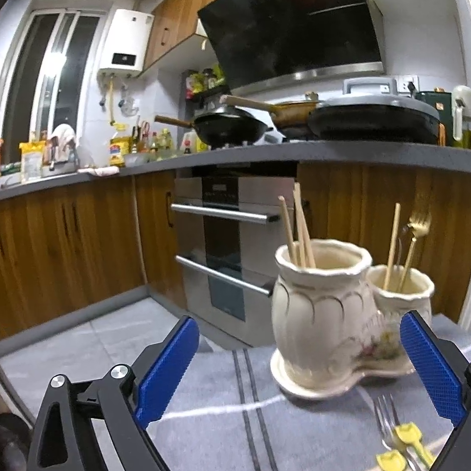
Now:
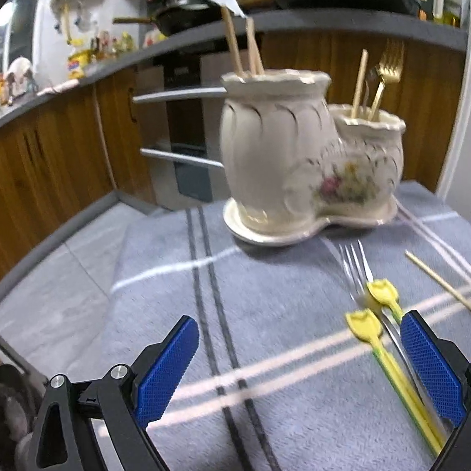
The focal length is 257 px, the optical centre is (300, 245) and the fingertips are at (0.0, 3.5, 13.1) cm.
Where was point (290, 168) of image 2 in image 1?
[336, 346]
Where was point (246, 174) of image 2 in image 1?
[298, 346]
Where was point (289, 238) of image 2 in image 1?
[331, 393]
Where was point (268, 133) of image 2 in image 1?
[318, 319]
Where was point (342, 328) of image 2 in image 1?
[373, 466]
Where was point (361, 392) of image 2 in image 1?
out of view
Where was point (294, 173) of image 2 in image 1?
[338, 349]
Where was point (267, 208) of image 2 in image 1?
[312, 369]
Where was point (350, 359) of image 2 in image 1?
out of view
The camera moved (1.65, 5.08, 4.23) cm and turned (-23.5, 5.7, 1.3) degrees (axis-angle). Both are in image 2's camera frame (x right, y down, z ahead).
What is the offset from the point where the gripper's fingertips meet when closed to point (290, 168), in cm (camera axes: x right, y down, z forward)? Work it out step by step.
Match in image 1: (336, 346)
Lens distortion: too large to triangulate
Depth ≈ 17.7 cm
Right of the camera ≈ -0.7 cm
Down from the camera ≈ -5.5 cm
From the fingertips = (right, down, depth) - fingertips = (-0.7, -5.5, 17.7) - (0.0, 3.5, 13.1) = (-0.7, -9.0, 4.6) cm
Would closing now pinch that exact spot? no
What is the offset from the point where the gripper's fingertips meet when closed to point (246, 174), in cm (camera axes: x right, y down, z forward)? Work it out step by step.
Match in image 1: (298, 346)
Lens distortion: too large to triangulate
Depth ≈ 18.3 cm
Right of the camera ≈ -4.0 cm
Down from the camera ≈ -5.3 cm
From the fingertips = (right, down, depth) - fingertips = (-4.0, -5.3, 18.3) - (0.0, 3.5, 13.1) = (-4.0, -8.8, 5.2) cm
Would closing now pinch that exact spot? no
